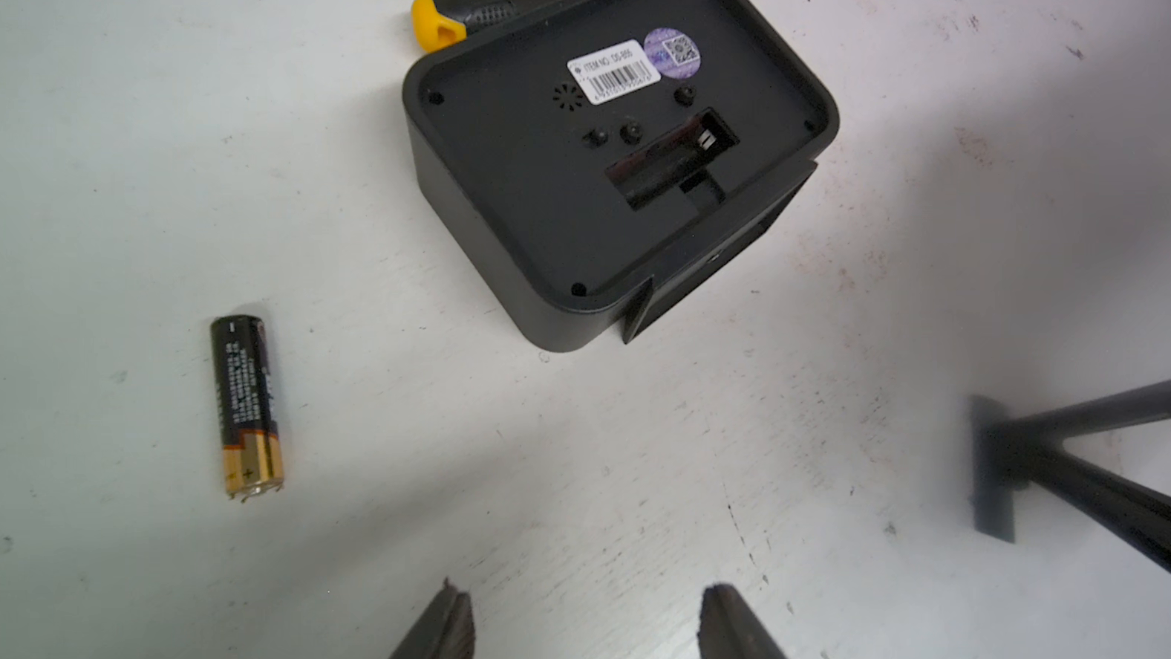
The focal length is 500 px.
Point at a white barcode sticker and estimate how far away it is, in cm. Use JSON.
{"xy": [617, 70], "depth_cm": 18.4}
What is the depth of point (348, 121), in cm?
19.2
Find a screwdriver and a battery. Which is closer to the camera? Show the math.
Screwdriver: pixel (454, 11), depth ≈ 19.1 cm
Battery: pixel (240, 342), depth ≈ 14.9 cm
Comparison: 14.9 < 19.1
Closer: battery
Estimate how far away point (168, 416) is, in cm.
14.9
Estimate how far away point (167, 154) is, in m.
0.173
